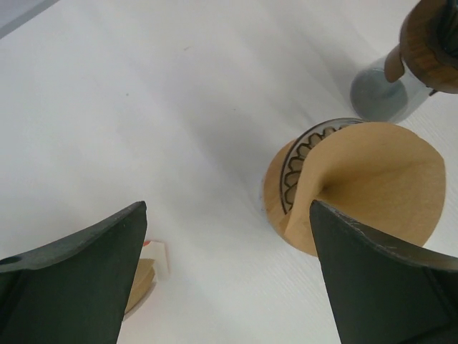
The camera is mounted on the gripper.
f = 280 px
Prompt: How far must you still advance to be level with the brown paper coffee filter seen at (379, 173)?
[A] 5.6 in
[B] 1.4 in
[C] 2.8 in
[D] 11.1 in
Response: C

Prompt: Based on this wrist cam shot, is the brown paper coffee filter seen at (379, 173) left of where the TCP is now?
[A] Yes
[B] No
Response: B

